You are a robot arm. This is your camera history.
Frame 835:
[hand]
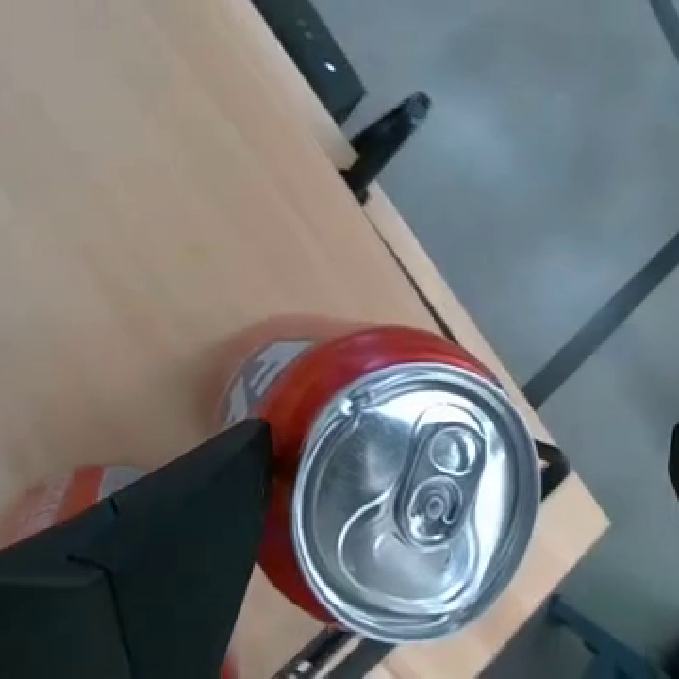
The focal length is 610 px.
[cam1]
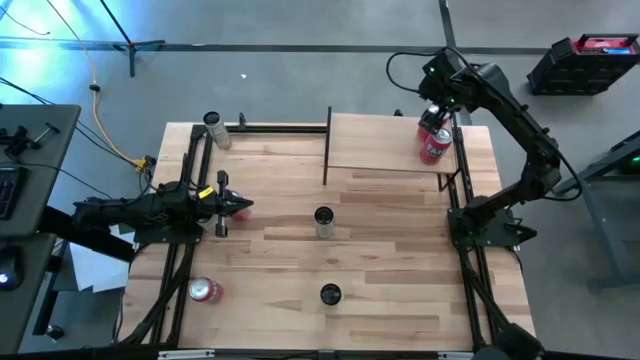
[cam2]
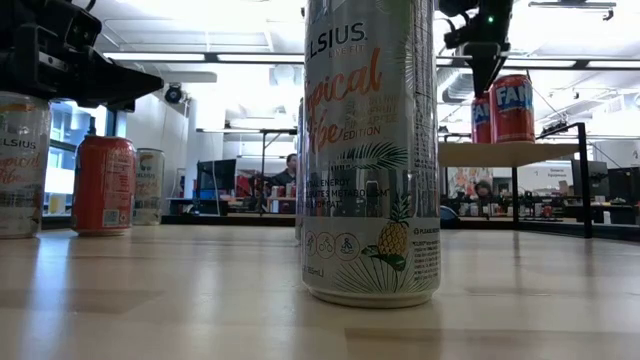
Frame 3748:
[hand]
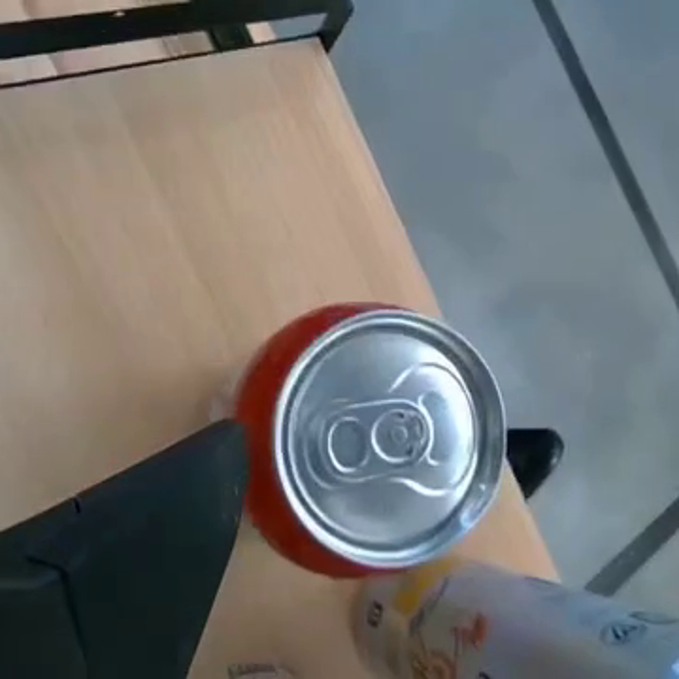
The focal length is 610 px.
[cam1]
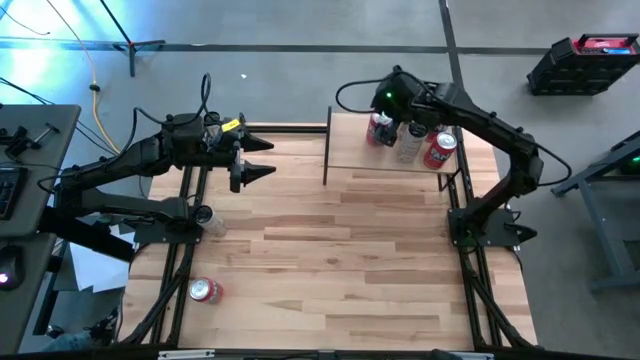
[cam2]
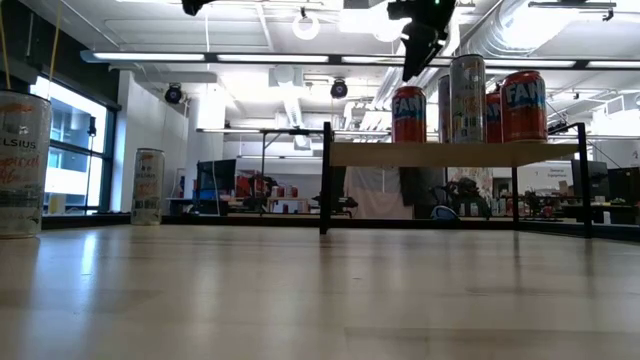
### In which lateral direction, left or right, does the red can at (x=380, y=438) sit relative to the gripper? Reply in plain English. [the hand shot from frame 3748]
To center on the red can at (x=380, y=438), the arm must translate left.

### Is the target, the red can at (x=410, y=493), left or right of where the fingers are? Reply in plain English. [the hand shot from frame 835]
Horizontally, the red can at (x=410, y=493) is offset from the gripper to the left.

